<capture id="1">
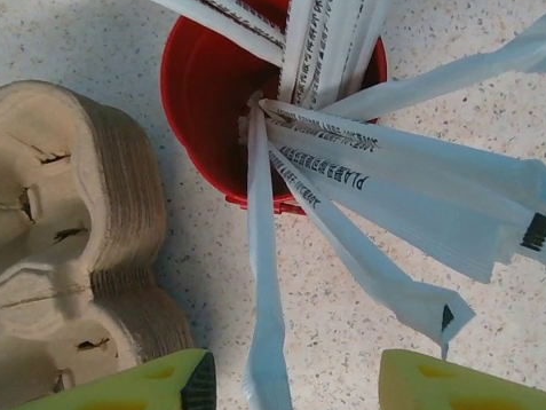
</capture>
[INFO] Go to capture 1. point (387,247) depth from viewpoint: 28 centimeters.
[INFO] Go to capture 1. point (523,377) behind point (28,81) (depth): 4 centimeters.
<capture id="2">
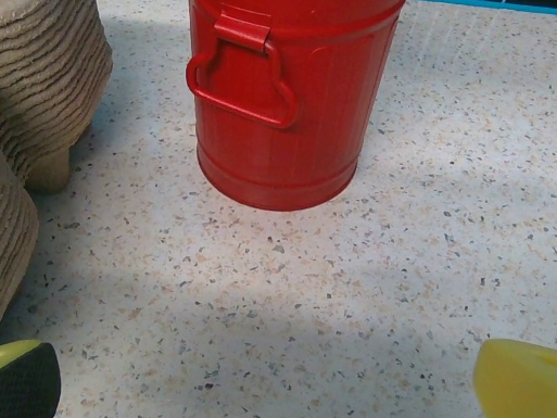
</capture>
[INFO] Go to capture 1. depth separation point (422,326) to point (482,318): 17 centimeters.
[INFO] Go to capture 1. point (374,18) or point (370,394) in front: Point (374,18).
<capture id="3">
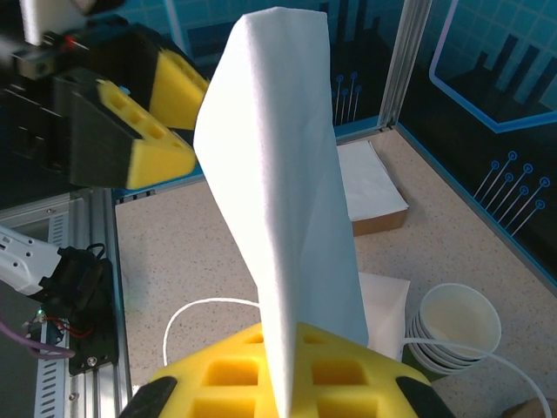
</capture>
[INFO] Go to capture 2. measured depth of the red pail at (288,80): 15 centimeters.
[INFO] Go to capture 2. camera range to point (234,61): 15 centimeters.
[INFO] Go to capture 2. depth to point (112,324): 17 centimeters.
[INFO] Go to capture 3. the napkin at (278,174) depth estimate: 7 centimeters.
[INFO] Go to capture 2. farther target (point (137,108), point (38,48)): Point (137,108).
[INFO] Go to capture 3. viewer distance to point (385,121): 93 centimeters.
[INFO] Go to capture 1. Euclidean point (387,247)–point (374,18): 16 centimeters.
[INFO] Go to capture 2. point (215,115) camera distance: 18 centimeters.
